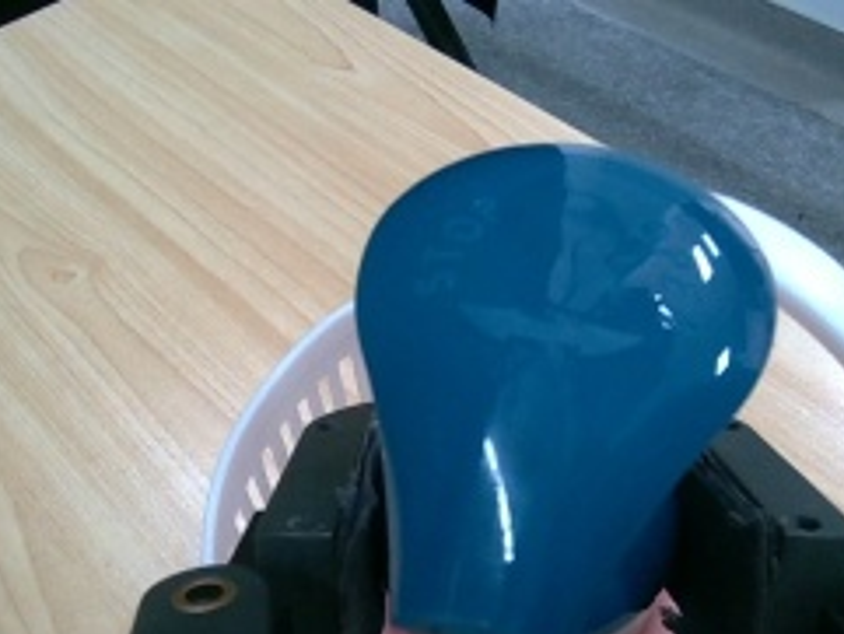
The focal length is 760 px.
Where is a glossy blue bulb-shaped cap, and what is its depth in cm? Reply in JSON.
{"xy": [565, 302], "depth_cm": 7.4}
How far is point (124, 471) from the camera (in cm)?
24.2
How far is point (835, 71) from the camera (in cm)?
136.1
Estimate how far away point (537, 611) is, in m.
0.071
